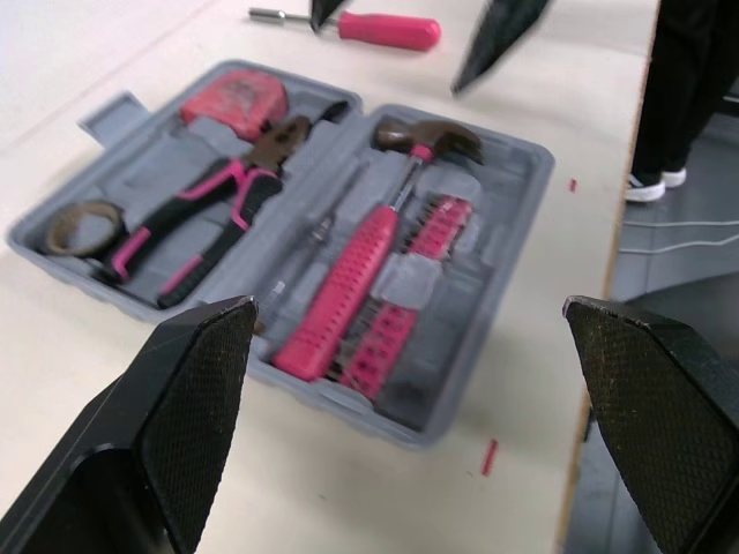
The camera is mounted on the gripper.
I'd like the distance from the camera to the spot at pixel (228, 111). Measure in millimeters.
about 300 mm
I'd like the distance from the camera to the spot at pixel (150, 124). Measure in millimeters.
about 293 mm
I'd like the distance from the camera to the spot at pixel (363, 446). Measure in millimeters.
about 193 mm
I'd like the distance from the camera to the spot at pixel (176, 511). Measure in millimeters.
about 62 mm
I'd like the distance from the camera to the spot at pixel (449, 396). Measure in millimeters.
about 191 mm
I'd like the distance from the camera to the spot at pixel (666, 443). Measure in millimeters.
about 68 mm
